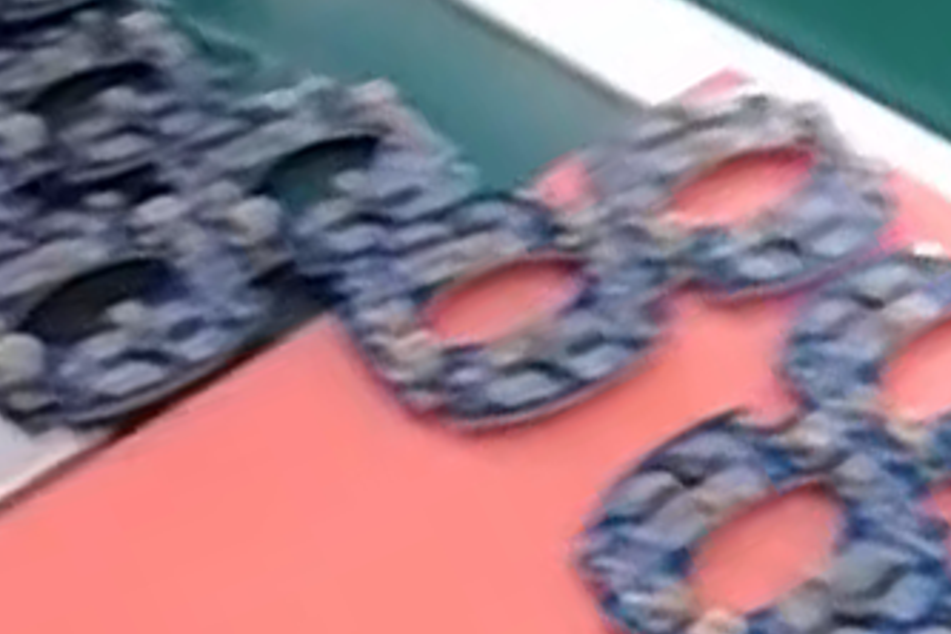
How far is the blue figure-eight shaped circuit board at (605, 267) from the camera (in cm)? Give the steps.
Endpoints: (359, 354), (868, 160)
True size ~ 12.2 cm
Size in pixels = sqrt((868 - 359)**2 + (354 - 160)**2) = 545 px
Focal length ~ 2150 px
Distance = focal length * true size / size in pixels = 2150 * 12.2 / 545 = 48.1 cm
